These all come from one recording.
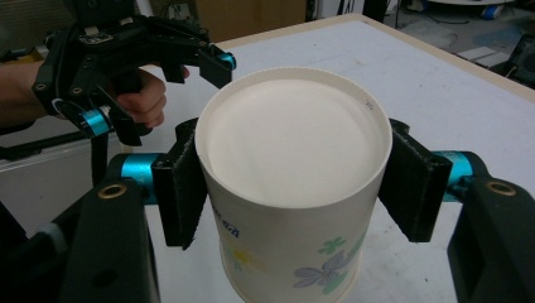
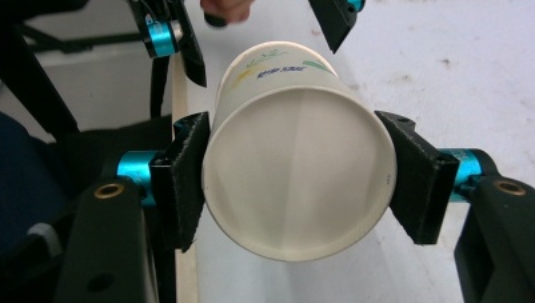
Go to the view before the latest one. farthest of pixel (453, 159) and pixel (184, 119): pixel (184, 119)
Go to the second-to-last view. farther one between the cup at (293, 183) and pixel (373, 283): pixel (373, 283)
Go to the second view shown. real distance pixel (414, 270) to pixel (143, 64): 130 cm
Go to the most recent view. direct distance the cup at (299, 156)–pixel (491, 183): 5 cm
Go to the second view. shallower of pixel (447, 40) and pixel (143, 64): pixel (447, 40)
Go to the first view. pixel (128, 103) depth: 25 cm
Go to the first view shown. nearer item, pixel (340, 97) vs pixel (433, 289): pixel (340, 97)
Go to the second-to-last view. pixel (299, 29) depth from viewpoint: 62 cm
